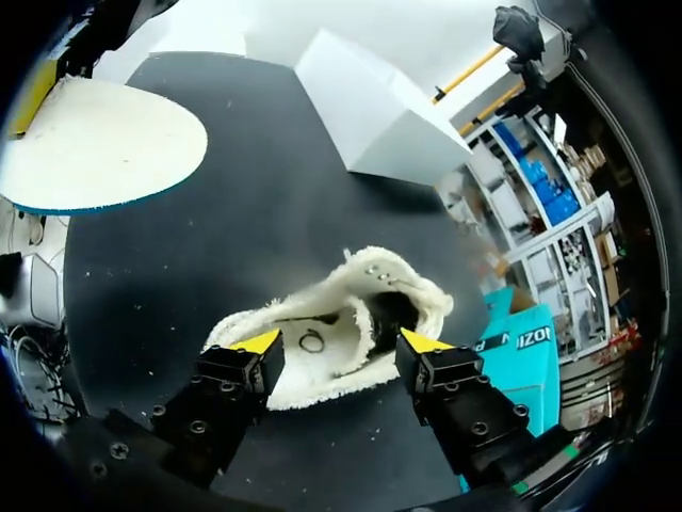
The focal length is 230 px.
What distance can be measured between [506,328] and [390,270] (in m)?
0.37

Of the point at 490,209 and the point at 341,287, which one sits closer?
the point at 341,287

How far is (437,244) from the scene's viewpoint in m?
0.41

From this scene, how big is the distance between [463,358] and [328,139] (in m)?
0.38

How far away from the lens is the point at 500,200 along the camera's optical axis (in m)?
1.64

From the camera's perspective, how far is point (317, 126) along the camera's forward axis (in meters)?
0.36

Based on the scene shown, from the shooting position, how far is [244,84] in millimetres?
304

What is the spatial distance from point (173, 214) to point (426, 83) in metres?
1.96

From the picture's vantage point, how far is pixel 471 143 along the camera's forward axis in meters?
1.80

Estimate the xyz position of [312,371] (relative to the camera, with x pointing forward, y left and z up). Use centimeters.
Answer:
(17.3, 2.5, -10.1)

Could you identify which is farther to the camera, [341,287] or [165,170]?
[341,287]

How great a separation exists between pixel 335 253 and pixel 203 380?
20.8 cm

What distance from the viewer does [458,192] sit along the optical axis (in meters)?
2.13

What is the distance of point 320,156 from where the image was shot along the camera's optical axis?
0.32m

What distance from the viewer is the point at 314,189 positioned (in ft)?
0.94

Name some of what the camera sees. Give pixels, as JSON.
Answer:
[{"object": "insole", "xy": [97, 144]}]

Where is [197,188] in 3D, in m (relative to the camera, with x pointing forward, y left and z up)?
(0.192, 0.150, 0.067)

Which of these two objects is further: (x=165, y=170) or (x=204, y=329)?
(x=204, y=329)
